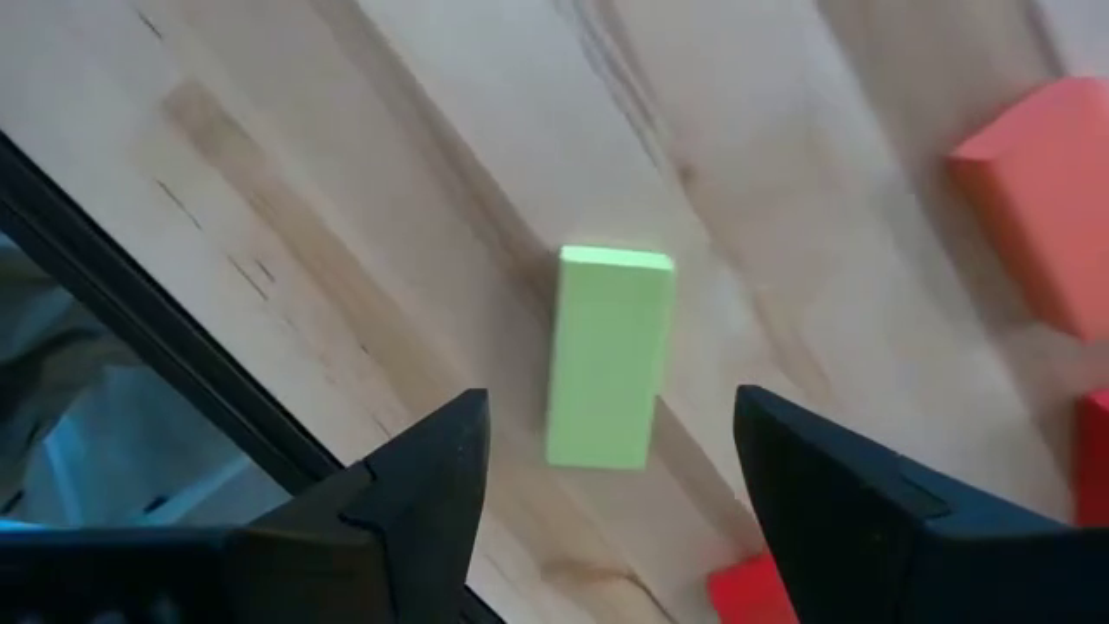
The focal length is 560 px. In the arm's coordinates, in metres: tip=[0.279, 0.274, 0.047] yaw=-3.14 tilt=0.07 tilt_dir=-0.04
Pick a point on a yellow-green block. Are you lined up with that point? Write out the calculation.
Yellow-green block: at (605, 354)
Spot straight below the gripper: (617, 326)
Offset right in the image ~ -0.003 m
Offset up in the image ~ -0.008 m
Image right, in the arm's axes = (cos(yaw), sin(yaw)) = (cos(-3.14), sin(-3.14)) = (-1.000, -0.002)
Image up, in the arm's axes = (-sin(yaw), cos(yaw)) = (0.002, -1.000)
Move = offset right * image right + offset up * image up = -0.003 * (-1.000, -0.002) + (-0.008) * (0.002, -1.000) = (0.003, 0.008) m
New position = tip + move = (0.279, 0.274) + (0.003, 0.008) = (0.282, 0.282) m
Length of the move = sqrt(0.003**2 + 0.008**2) = 0.009 m
Lined up (within 0.02 m)? 0.009 < 0.02, so yes
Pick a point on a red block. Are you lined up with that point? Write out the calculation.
Red block: at (745, 588)
Spot straight below the gripper: (617, 326)
Offset right in the image ~ 0.047 m
Offset up in the image ~ -0.096 m
Image right, in the arm's axes = (cos(yaw), sin(yaw)) = (cos(-3.14), sin(-3.14)) = (-1.000, -0.002)
Image up, in the arm's axes = (-sin(yaw), cos(yaw)) = (0.002, -1.000)
Move = offset right * image right + offset up * image up = 0.047 * (-1.000, -0.002) + (-0.096) * (0.002, -1.000) = (-0.047, 0.096) m
New position = tip + move = (0.279, 0.274) + (-0.047, 0.096) = (0.232, 0.370) m
Length of the move = sqrt((-0.047)**2 + 0.096**2) = 0.107 m
Lined up (within 0.02 m)? 0.107 >= 0.02, so no
